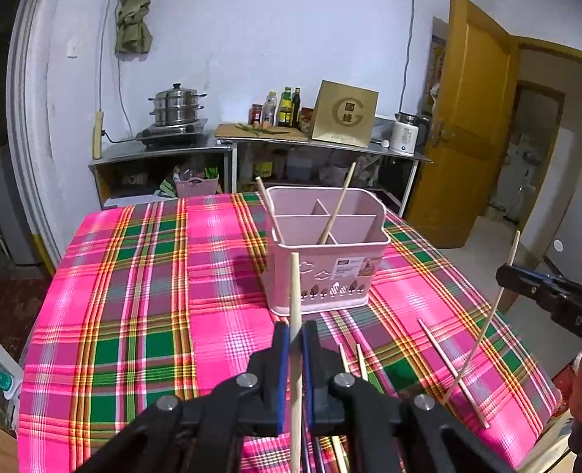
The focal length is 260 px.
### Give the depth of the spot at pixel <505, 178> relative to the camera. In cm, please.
263.8 cm.

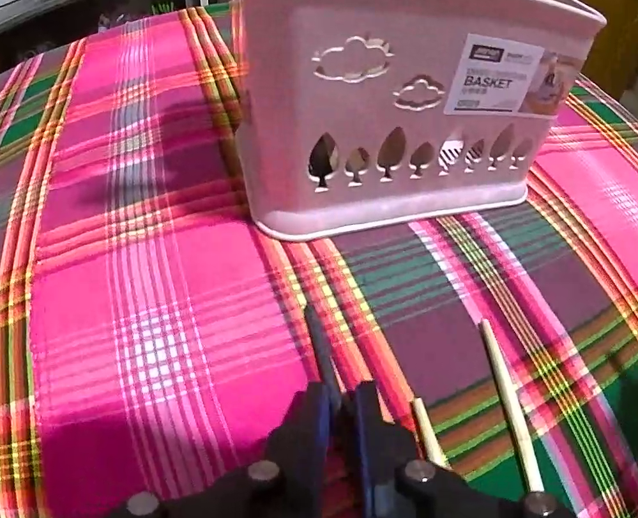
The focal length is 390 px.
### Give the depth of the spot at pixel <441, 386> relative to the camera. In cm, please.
12.7 cm.

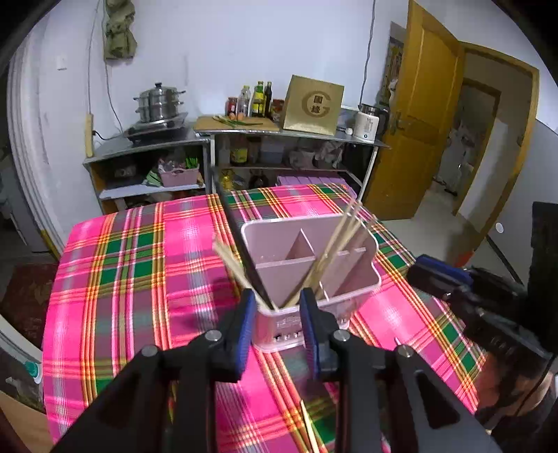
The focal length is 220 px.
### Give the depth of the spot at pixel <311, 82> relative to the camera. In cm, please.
85.4 cm.

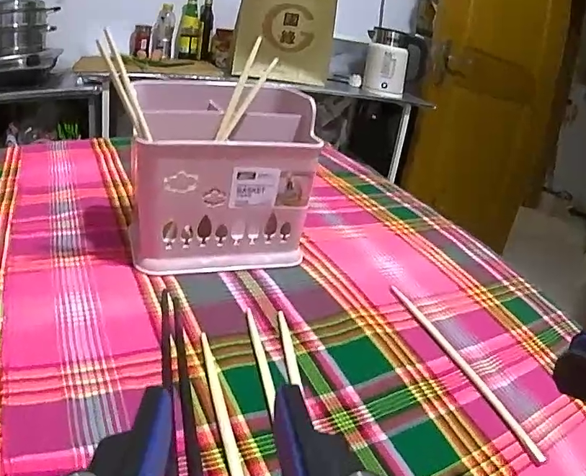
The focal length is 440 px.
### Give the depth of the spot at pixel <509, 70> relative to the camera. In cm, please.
166.3 cm.

